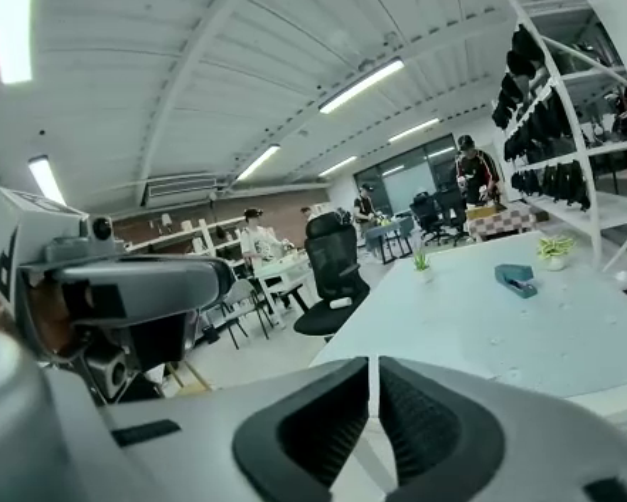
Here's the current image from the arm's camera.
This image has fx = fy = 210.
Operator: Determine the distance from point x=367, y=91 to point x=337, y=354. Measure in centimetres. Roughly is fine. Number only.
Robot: 388
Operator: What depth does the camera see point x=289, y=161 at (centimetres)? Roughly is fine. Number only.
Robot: 504
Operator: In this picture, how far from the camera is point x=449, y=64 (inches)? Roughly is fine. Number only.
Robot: 89
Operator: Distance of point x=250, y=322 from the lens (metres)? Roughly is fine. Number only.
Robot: 3.73
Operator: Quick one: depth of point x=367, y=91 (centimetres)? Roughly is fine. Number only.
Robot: 296
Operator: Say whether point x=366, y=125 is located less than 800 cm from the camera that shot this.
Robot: yes
